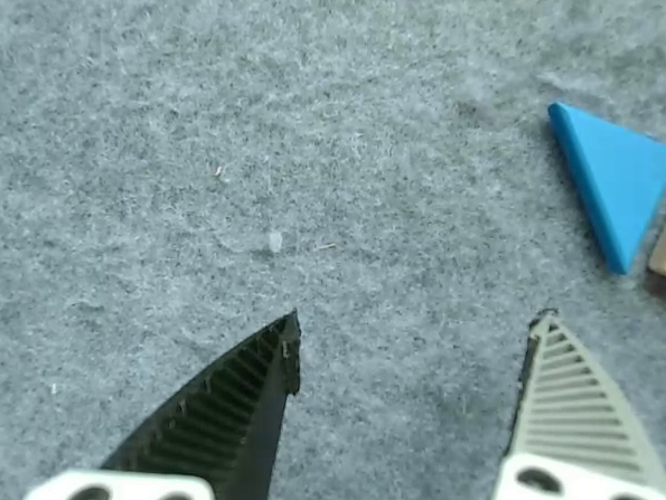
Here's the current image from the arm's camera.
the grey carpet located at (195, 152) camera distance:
15 centimetres
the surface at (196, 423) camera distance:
9 centimetres
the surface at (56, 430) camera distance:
15 centimetres
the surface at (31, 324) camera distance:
15 centimetres
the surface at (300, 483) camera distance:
15 centimetres
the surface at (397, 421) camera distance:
15 centimetres
